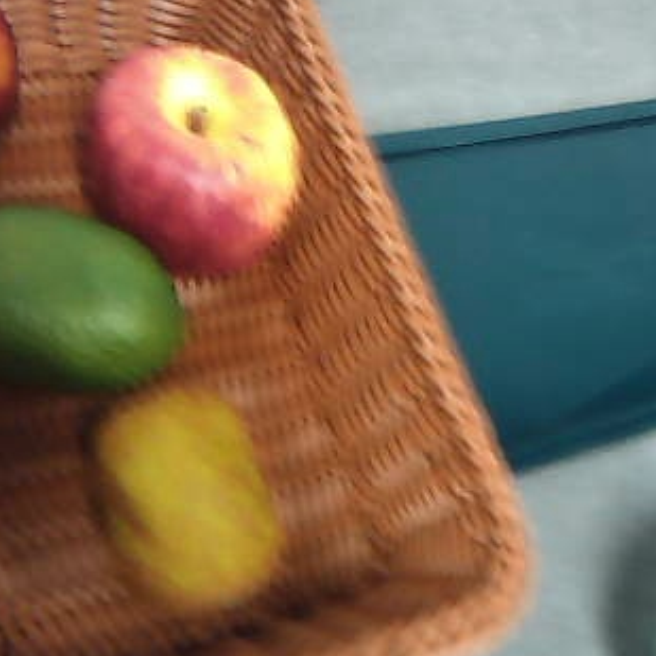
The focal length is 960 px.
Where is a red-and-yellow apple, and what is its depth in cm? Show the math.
Pixel: (194, 156)
Opposite edges: (130, 230), (259, 75)
Size in pixels = √((259 − 130)² + (230 − 75)²) = 202 px
Actual size ≈ 6.8 cm
Depth = focal length × actual size ÷ size in pixels = 960 × 6.8 ÷ 202 = 32.3 cm
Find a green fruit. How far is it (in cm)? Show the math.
Pixel: (47, 298)
Opposite edges: (40, 384), (47, 206)
Size in pixels = √((47 − 40)² + (384 − 206)²) = 178 px
Actual size ≈ 5.6 cm
Depth = focal length × actual size ÷ size in pixels = 960 × 5.6 ÷ 178 = 30.2 cm
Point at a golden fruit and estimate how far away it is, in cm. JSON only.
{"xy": [185, 497], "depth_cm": 29.0}
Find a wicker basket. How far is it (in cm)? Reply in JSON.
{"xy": [444, 449], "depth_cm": 32.7}
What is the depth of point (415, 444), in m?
0.336
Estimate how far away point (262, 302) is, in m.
0.375
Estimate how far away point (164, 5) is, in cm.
38.0
